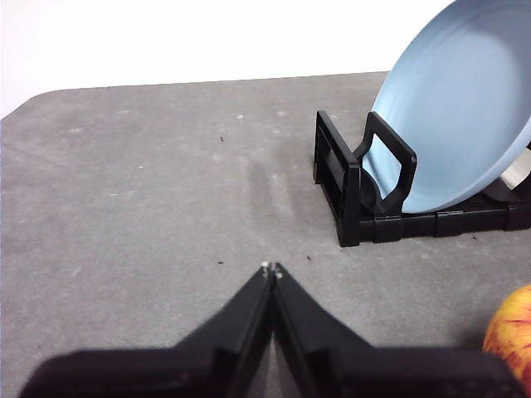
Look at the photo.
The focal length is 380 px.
[request] Viewed in portrait after a clockwise quarter-turn, does the apple at (508, 337) lie toward the bottom or top?
[reply] bottom
[request] If an object at the centre and the plate at (454, 95) were listed from left to right, would the plate at (454, 95) be listed before or after the centre object?
[reply] after
